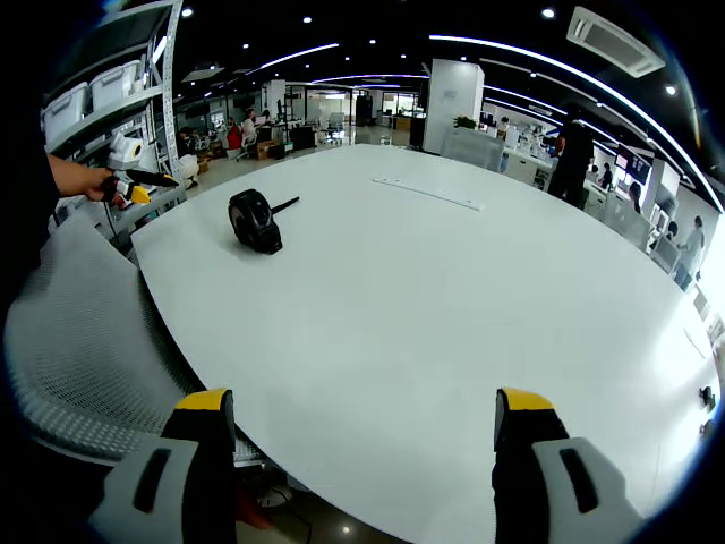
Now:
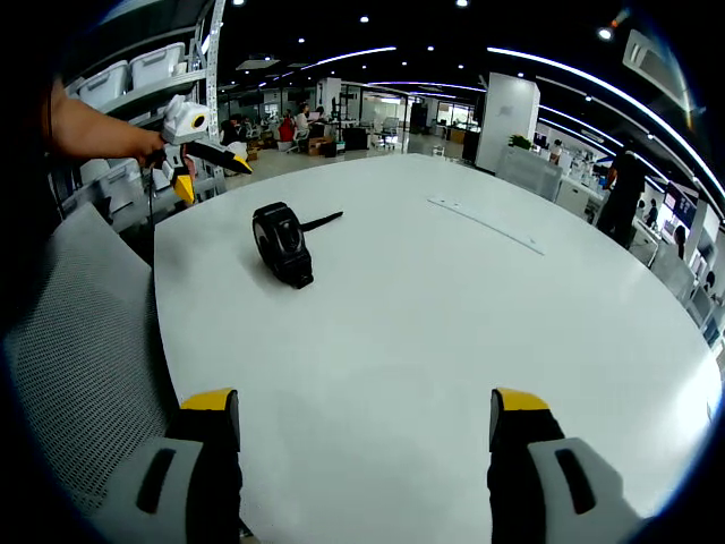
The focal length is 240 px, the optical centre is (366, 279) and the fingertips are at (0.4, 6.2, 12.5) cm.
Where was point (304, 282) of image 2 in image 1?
[275, 248]
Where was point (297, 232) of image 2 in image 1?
[267, 210]
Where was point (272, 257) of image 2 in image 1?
[248, 230]
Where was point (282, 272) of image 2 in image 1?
[257, 241]
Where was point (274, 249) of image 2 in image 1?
[250, 224]
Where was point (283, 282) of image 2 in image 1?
[257, 251]
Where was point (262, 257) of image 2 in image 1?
[237, 236]
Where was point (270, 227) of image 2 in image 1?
[245, 207]
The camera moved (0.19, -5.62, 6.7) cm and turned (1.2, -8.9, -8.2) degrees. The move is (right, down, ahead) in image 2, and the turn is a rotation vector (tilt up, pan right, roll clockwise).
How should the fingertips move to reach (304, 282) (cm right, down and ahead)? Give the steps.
In image 1: (275, 248)
Lens distortion: too large to triangulate
Estimated depth ≈ 28.0 cm
Right of the camera ≈ -7.5 cm
Down from the camera ≈ 0.3 cm
From the fingertips = (right, down, depth) - fingertips = (-7.5, 0.3, 28.0) - (0.4, 6.2, 12.5) = (-7.9, -5.9, 15.5) cm
Would closing now pinch that exact spot? no
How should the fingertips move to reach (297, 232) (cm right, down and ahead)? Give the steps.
In image 1: (267, 210)
Lens distortion: too large to triangulate
Estimated depth ≈ 26.2 cm
Right of the camera ≈ -7.9 cm
Down from the camera ≈ -5.4 cm
From the fingertips = (right, down, depth) - fingertips = (-7.9, -5.4, 26.2) - (0.4, 6.2, 12.5) = (-8.3, -11.6, 13.7) cm
Would closing now pinch that exact spot? no
